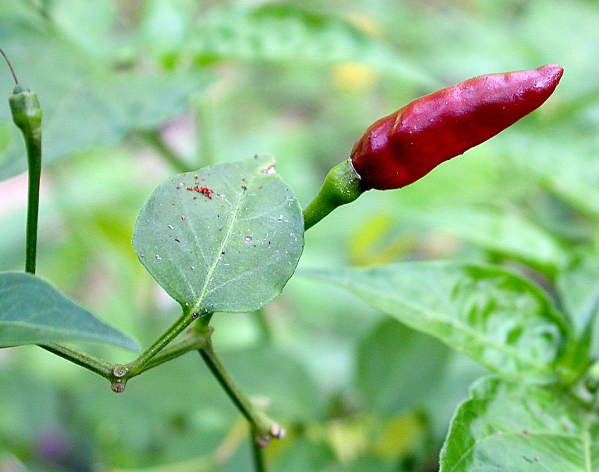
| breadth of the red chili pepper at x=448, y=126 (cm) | 0.8 |
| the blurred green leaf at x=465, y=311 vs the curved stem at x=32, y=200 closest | curved stem |
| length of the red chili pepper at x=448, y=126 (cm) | 2.8 |
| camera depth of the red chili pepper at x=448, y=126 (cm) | 11.5 |
